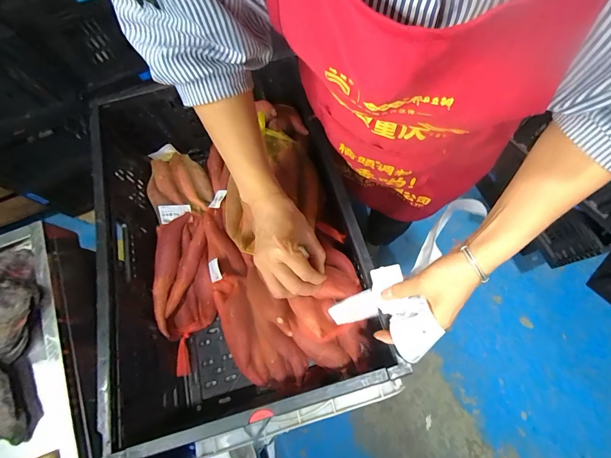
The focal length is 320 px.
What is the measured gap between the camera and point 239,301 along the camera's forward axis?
1.837 ft

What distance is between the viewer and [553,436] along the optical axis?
103.2 centimetres

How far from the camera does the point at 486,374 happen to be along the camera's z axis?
110.3 centimetres

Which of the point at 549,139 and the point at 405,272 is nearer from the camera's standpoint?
the point at 549,139

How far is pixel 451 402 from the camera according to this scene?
43.05 inches

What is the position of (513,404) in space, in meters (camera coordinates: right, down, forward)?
(0.731, 0.615, 1.069)

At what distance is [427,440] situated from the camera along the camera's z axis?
1.06 metres

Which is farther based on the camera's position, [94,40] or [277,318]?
[94,40]

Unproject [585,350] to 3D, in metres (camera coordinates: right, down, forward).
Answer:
(1.035, 0.447, 1.106)

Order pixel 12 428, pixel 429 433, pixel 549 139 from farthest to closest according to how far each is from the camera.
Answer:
1. pixel 429 433
2. pixel 12 428
3. pixel 549 139

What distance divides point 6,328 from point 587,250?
48.11 inches

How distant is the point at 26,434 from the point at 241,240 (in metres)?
0.35

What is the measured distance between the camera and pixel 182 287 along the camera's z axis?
2.013 feet

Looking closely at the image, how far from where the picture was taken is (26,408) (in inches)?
16.84

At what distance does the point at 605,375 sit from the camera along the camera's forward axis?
107.6 centimetres

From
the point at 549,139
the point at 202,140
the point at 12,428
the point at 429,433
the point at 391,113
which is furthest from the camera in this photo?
the point at 429,433

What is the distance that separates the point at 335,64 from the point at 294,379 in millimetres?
531

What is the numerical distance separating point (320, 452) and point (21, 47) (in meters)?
1.34

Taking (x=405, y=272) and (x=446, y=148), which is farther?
(x=405, y=272)

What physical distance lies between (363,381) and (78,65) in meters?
0.95

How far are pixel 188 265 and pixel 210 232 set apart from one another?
7.4cm

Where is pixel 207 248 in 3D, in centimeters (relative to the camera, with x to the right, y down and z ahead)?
(-19.3, 3.9, 65.3)

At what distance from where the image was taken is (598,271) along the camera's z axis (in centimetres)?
116.6
